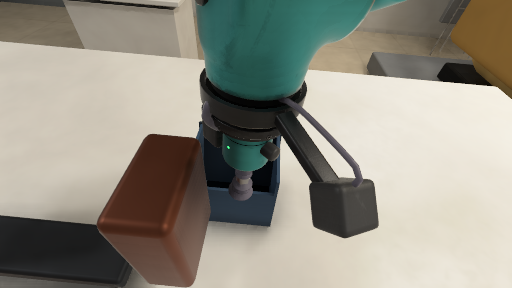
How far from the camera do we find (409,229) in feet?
1.29

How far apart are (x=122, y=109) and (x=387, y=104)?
2.228 feet

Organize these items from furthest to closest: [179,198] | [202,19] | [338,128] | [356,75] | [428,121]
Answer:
[356,75], [428,121], [338,128], [179,198], [202,19]

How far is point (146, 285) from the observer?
316 millimetres

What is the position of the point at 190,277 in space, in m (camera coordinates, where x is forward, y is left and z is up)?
(0.220, 0.061, -0.123)

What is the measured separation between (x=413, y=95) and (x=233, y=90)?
736mm

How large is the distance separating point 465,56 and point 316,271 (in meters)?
3.69

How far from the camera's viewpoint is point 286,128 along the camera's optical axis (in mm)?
131

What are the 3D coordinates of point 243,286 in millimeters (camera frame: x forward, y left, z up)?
(322, 17, -193)

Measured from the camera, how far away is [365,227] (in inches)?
4.23

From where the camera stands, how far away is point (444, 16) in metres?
2.52

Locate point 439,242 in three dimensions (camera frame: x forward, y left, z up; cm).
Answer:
(38.2, -29.4, -15.8)

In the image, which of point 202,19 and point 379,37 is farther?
point 379,37

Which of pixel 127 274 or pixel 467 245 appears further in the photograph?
pixel 467 245

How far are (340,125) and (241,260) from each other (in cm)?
38.4

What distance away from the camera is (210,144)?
37.3 centimetres

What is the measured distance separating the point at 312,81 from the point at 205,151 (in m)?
0.46

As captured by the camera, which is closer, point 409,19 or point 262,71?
point 262,71

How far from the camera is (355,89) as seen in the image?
69.0 centimetres

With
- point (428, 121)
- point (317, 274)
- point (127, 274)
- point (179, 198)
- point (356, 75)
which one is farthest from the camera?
point (356, 75)

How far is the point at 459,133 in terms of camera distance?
1.896 feet

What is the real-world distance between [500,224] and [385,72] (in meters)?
1.96

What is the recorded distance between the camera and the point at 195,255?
0.23m
